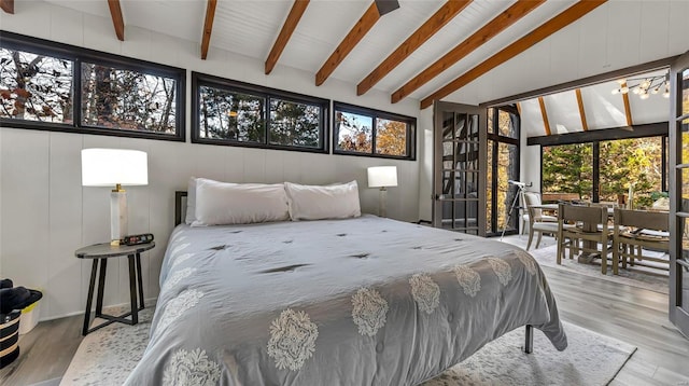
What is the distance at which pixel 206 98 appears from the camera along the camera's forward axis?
9.85ft

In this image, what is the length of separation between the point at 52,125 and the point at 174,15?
1361mm

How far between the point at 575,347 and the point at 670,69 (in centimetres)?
248

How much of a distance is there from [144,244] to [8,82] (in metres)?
1.63

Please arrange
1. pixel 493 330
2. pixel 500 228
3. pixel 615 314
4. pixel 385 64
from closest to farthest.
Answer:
pixel 493 330
pixel 615 314
pixel 385 64
pixel 500 228

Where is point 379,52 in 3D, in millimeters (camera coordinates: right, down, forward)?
(417, -1675, 3342)

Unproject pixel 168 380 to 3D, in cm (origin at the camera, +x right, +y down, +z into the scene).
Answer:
(-44, 47, 70)

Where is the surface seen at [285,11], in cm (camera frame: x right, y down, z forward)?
(-54, -166, 257)

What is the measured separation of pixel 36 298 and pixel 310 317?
7.72 ft

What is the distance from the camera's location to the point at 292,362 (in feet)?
2.69

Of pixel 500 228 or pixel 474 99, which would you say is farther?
pixel 500 228

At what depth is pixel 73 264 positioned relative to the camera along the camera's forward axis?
2.34 meters

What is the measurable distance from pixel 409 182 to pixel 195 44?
3.36 metres

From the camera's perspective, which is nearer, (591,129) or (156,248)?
(156,248)

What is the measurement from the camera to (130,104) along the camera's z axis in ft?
8.66

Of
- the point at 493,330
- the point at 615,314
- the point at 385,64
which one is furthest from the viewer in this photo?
the point at 385,64

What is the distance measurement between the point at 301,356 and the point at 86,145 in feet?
8.94

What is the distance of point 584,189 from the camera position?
6488mm

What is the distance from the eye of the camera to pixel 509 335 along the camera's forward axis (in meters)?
2.06

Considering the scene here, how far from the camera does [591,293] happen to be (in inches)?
112

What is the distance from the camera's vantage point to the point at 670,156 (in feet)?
7.43

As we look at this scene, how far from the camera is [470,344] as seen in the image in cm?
133

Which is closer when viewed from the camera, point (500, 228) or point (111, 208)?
point (111, 208)
